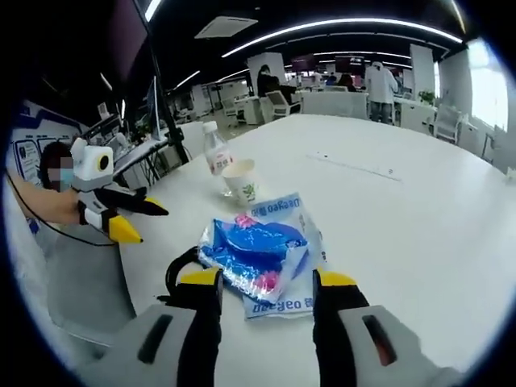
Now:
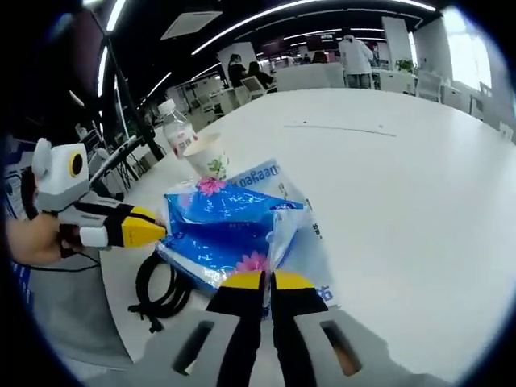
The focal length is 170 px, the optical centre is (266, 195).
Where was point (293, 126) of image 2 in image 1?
[315, 158]
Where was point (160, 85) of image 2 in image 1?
[187, 81]
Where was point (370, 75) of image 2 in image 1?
[392, 105]
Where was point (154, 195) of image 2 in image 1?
[178, 199]
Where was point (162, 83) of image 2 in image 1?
[189, 80]
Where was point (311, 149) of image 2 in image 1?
[328, 186]
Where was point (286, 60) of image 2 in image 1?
[313, 78]
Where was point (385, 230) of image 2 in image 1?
[374, 263]
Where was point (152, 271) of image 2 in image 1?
[181, 269]
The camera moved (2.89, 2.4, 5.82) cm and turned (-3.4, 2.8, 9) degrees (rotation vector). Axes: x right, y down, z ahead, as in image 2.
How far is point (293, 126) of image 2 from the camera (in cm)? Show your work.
In image 1: (315, 158)
Lens distortion: too large to triangulate
Depth by eye ≈ 41.6 cm
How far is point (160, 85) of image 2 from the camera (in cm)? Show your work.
In image 1: (187, 81)
Lens distortion: too large to triangulate
Depth by eye ≈ 368.1 cm
